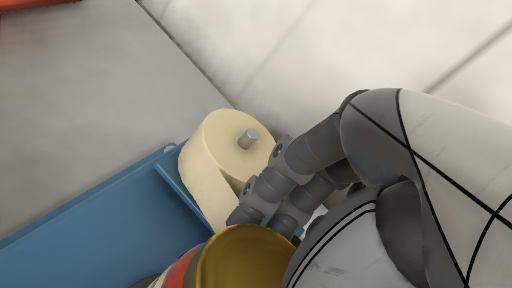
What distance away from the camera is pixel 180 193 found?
0.950 feet

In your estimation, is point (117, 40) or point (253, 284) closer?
point (253, 284)

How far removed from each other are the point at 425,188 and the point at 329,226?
0.022 m

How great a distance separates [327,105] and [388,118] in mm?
385

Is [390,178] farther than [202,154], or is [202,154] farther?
[202,154]

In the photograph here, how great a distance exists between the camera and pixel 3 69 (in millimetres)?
368

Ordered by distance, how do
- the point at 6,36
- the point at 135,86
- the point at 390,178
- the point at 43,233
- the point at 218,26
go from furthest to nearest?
the point at 218,26 → the point at 135,86 → the point at 6,36 → the point at 43,233 → the point at 390,178

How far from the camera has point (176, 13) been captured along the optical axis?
0.546m

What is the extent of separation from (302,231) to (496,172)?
0.883 feet

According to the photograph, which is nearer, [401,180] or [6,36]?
[401,180]

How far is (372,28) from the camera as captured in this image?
1.393ft

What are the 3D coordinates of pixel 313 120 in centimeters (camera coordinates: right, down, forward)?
(6.9, -2.8, 50.3)

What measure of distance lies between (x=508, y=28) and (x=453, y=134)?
1.143 feet

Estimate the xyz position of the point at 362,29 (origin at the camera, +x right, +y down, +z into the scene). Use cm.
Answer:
(11.0, -11.8, 43.0)

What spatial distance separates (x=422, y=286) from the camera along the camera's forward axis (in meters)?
0.080

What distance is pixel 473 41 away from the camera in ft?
1.255

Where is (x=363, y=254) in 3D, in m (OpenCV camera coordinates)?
(0.021, 0.022, 0.082)

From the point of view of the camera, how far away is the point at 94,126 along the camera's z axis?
0.386 meters

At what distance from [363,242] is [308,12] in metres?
0.406

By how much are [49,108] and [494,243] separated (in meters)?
0.382

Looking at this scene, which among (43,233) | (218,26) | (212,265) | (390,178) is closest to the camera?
(390,178)

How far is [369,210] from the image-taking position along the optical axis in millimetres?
86

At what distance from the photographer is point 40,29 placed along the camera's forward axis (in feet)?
1.366
